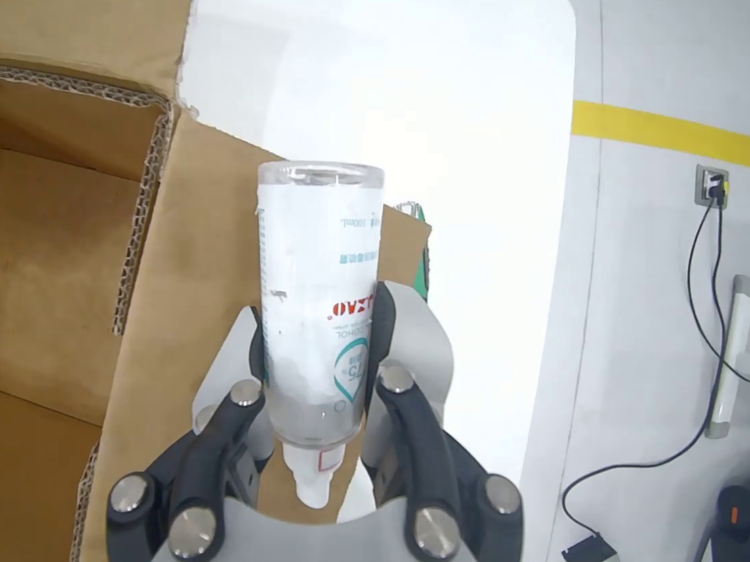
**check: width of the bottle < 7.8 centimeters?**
yes

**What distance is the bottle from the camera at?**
9.1 centimeters

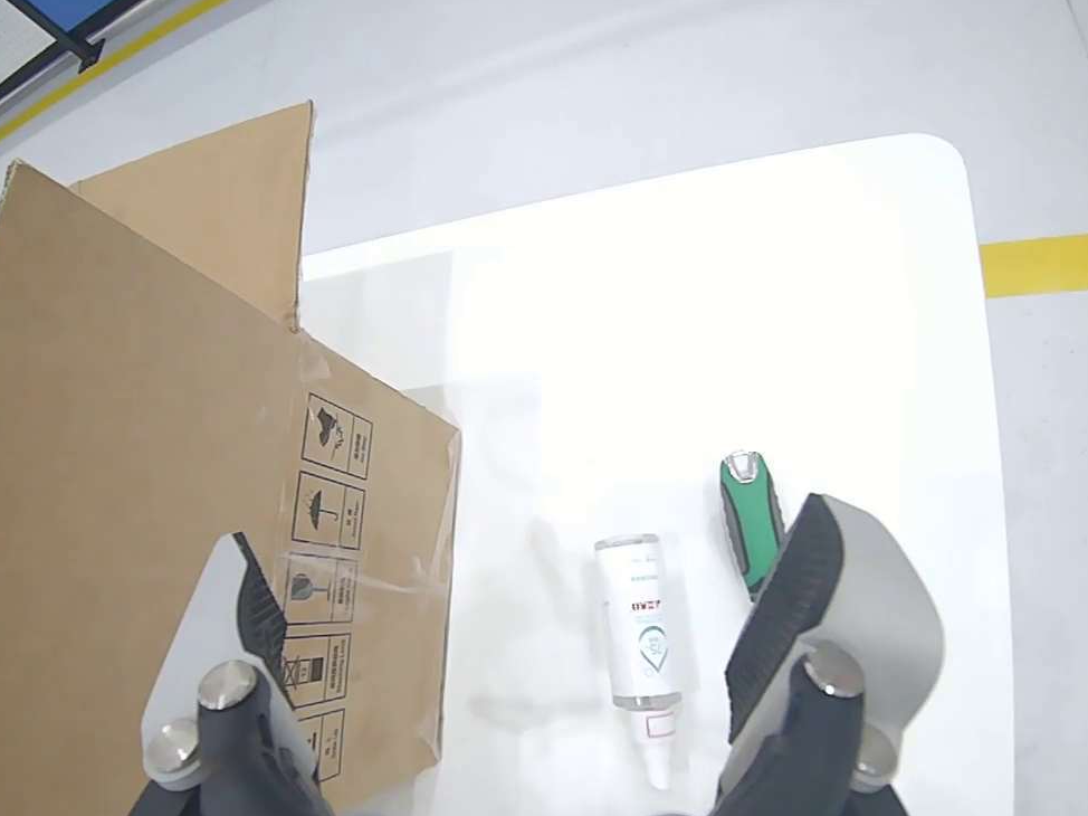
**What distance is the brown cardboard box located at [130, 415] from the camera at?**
17.6 centimeters

